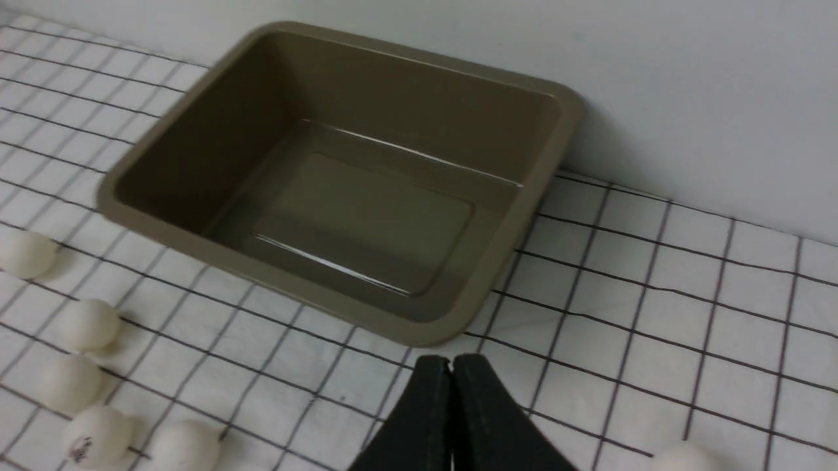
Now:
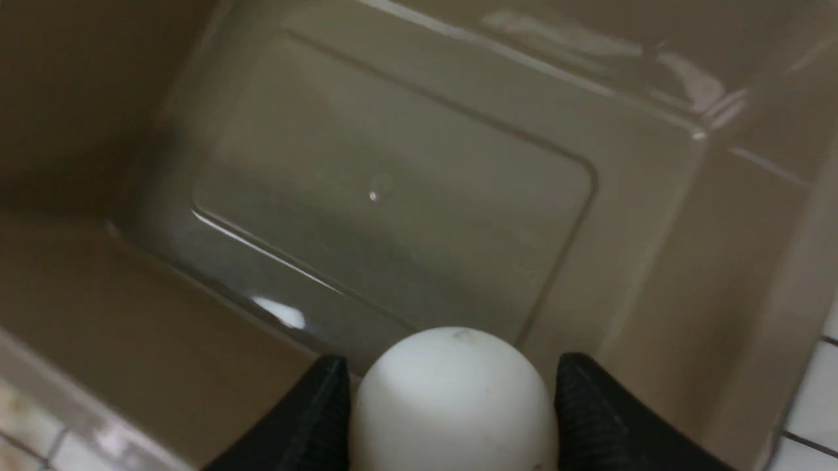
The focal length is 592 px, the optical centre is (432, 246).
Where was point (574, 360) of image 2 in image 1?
on the gripper
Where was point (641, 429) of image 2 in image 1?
on the gripper
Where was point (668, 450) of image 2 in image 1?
on the gripper
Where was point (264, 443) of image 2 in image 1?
on the gripper
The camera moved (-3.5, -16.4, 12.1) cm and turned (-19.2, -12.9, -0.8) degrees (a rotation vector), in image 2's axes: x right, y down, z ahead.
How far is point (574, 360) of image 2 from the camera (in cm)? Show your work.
In image 1: it moves with the camera, so can't triangulate
Estimated depth: about 11.1 cm
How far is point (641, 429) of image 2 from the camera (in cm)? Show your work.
In image 1: it moves with the camera, so can't triangulate
Estimated depth: about 8.5 cm
